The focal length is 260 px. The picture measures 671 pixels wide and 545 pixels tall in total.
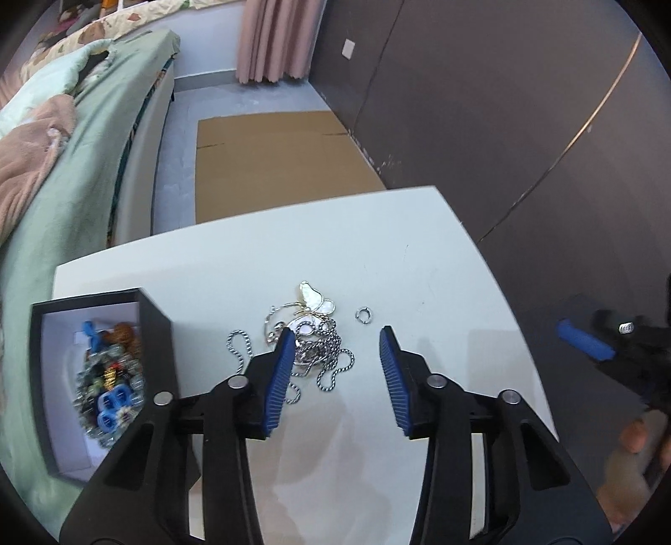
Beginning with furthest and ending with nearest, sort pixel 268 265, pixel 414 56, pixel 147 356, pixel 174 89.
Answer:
pixel 174 89, pixel 414 56, pixel 268 265, pixel 147 356

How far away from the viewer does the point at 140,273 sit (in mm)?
170

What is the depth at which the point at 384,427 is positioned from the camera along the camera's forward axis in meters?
0.162

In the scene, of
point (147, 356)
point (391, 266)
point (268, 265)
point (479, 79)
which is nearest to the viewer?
point (147, 356)

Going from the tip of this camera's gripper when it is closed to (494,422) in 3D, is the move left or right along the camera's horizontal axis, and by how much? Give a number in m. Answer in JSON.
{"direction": "right", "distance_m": 0.048}

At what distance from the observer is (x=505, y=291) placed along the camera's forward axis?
57.9cm

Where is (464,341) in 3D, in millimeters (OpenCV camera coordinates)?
(119, 67, 210)

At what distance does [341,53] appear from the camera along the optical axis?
949 mm

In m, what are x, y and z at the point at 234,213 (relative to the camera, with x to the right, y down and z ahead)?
(-0.318, -0.174, 0.757)

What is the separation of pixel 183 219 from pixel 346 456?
793 millimetres

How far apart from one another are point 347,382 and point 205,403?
12.8cm

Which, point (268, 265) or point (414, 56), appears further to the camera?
point (414, 56)

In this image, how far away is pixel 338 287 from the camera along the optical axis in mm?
209

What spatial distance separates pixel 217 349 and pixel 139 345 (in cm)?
6.8

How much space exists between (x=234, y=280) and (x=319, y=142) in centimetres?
100.5

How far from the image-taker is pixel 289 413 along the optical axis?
0.154 metres

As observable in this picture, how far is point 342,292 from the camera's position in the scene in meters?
0.207

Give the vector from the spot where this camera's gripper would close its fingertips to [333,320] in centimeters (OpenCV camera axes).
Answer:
(-0.1, 0.5, 6.3)

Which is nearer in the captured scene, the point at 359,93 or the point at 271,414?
the point at 271,414

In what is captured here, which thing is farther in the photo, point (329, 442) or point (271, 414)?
point (329, 442)

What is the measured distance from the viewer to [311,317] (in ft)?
0.625

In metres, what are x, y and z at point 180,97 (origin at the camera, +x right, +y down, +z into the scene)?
(-0.888, -0.988, 1.038)

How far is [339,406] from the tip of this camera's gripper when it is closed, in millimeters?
71

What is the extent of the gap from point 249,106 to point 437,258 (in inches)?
50.80

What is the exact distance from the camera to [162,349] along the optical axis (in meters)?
0.129

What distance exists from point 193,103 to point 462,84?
50.53 inches

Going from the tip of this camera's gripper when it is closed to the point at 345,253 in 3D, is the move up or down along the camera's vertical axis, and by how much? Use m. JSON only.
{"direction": "up", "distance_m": 0.049}
